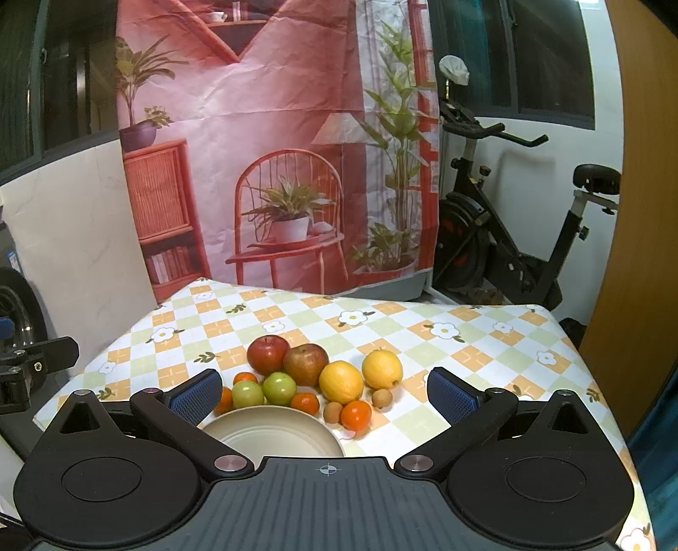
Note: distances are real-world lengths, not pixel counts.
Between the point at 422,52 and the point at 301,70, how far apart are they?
58.6 centimetres

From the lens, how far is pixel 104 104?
3.539ft

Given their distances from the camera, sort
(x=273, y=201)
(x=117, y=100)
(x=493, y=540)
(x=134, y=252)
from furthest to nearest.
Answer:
(x=134, y=252), (x=273, y=201), (x=117, y=100), (x=493, y=540)

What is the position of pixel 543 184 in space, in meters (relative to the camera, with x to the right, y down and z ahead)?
(1.016, -0.520, 1.143)

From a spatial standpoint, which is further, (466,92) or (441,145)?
(466,92)

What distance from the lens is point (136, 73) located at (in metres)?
0.66

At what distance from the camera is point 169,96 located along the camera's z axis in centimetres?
74.6

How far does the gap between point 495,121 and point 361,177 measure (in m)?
0.86

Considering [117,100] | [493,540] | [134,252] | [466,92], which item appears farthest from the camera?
[466,92]

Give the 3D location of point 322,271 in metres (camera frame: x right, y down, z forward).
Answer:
(-0.010, -0.098, 1.256)

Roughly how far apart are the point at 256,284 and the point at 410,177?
0.78 metres

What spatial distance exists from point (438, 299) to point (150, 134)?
1448 millimetres

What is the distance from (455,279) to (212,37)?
1489 millimetres

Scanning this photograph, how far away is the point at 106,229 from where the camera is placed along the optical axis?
1.06 meters

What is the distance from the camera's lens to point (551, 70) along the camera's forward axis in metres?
0.92

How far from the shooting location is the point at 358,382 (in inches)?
15.97

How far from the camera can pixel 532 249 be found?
4.221 feet

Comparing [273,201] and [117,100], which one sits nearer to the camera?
[117,100]

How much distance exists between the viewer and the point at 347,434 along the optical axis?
376 millimetres

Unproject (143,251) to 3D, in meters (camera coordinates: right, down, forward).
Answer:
(-0.592, -0.146, 0.908)

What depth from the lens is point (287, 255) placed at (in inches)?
45.81

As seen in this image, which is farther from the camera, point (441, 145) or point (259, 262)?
point (441, 145)

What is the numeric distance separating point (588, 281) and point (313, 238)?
1238 millimetres
